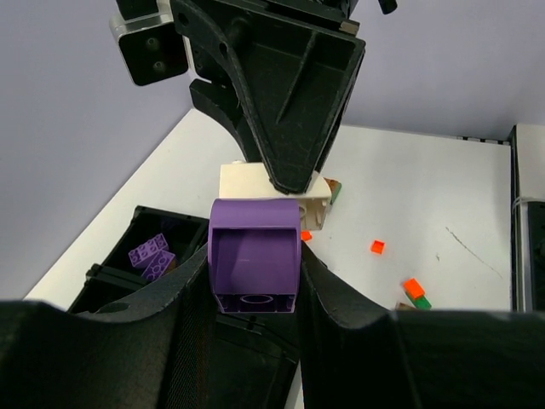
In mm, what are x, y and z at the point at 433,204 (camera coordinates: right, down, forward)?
(262, -3, 536)

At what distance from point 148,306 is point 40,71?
58.9 cm

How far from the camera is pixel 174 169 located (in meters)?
0.703

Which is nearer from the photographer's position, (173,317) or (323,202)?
(173,317)

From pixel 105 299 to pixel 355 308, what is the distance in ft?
1.758

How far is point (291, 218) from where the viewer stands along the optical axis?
118 millimetres

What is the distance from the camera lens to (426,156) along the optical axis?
60.6cm

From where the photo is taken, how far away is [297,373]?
407 mm

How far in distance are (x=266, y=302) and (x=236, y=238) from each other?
0.101ft

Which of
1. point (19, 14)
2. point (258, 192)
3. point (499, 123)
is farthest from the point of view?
point (499, 123)

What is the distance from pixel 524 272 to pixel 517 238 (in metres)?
0.058

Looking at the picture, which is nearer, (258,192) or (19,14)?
(258,192)

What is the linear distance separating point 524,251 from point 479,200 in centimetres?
10.5

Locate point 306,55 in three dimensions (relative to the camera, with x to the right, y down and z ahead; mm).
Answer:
(17, -71, 156)

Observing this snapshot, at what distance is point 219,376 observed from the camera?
42.4 centimetres

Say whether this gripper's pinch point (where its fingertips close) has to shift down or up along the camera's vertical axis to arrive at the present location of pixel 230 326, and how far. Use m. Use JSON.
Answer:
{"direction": "down", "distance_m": 0.123}

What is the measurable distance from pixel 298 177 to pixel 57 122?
1.851 ft

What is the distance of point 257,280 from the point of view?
0.117 m

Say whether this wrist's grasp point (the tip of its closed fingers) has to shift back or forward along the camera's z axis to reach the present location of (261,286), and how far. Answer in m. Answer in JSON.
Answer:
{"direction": "back", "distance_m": 0.033}

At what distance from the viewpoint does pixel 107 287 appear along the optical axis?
47.4 cm

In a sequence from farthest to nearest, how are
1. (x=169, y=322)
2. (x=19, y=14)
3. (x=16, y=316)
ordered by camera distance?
(x=19, y=14)
(x=169, y=322)
(x=16, y=316)

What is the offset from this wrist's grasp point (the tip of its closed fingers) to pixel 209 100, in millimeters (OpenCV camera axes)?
(-33, -85, 60)

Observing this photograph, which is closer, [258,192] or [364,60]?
[258,192]

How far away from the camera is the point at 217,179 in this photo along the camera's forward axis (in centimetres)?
66.2

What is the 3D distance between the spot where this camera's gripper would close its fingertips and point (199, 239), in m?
0.333

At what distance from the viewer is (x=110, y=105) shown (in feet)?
2.074

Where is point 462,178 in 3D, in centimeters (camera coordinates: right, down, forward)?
(32.4, -4.7, 55.9)
